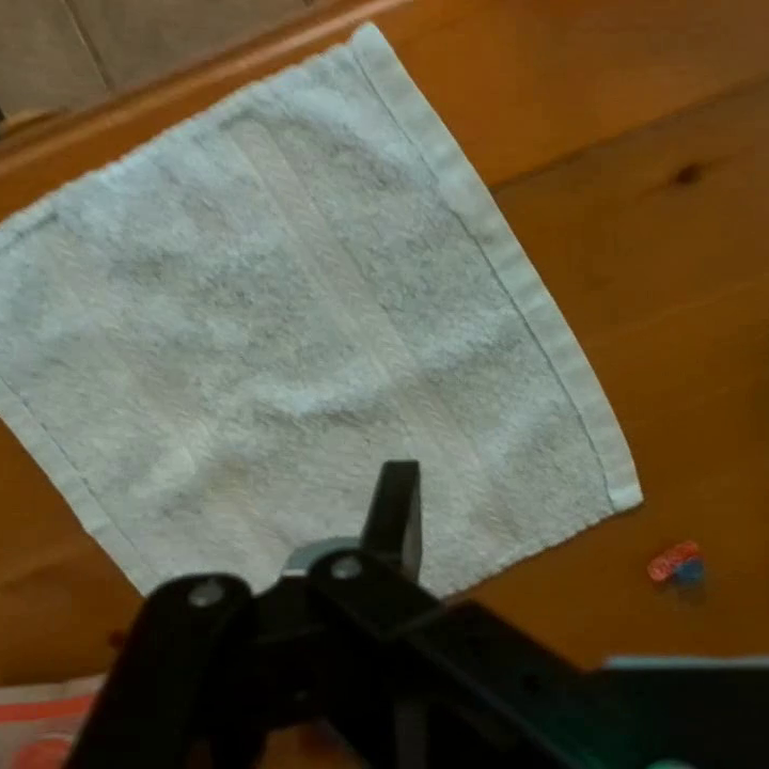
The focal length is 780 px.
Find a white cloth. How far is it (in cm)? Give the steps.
Pixel: (257, 319)
Endpoints: (68, 504), (521, 249)
Apparent size = √((521 - 68)² + (504 - 249)²) = 520 px
Real size ≈ 23.0 cm
Distance = focal length · real size / apparent size = 780 · 23.0 / 520 = 34.5 cm
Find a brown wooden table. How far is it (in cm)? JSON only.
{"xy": [654, 267], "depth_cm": 33.4}
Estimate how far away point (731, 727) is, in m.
0.085
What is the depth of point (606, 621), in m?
0.374
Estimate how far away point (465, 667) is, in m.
0.087
